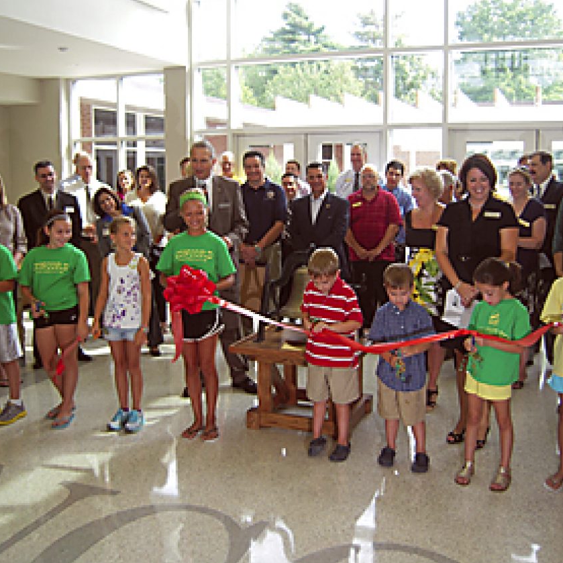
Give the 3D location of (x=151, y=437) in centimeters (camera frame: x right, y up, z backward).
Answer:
(-78, -94, -400)

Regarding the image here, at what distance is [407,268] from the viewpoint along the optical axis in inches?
134

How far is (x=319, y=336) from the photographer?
362 centimetres

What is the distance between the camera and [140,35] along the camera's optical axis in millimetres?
9321

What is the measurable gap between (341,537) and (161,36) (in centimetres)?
866

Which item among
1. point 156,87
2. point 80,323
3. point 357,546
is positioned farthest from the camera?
point 156,87

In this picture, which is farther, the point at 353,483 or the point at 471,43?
the point at 471,43

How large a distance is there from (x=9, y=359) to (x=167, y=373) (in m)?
1.38

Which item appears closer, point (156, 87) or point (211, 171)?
point (211, 171)

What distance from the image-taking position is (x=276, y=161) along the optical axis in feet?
33.3

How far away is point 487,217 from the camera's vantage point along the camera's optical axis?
3636mm

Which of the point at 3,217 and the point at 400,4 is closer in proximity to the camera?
the point at 3,217

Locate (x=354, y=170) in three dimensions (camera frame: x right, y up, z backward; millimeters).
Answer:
(752, 1139, -6799)

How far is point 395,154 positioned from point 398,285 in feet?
21.1

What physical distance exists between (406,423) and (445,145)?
250 inches

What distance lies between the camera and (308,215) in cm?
531

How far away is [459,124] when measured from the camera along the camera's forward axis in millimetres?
8909

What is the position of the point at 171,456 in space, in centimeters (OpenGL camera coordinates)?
(-61, -98, -369)

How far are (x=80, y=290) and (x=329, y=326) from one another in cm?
167

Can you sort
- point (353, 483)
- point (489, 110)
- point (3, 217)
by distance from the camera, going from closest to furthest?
point (353, 483) → point (3, 217) → point (489, 110)

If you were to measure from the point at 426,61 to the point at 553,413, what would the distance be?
6166mm

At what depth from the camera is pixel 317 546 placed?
2739 millimetres

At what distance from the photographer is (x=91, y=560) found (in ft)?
8.67
